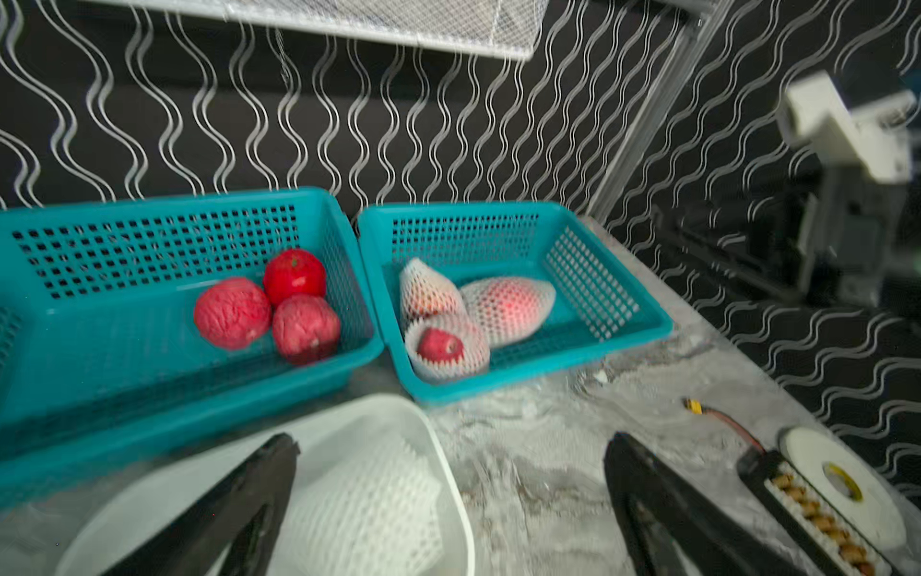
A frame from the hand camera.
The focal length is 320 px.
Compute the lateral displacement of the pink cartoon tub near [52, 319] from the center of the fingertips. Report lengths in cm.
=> pink cartoon tub not visible
At what distance from the camera does the white tub near [348, 429] appear? Report lengths in cm.
=> approx. 28.9 centimetres
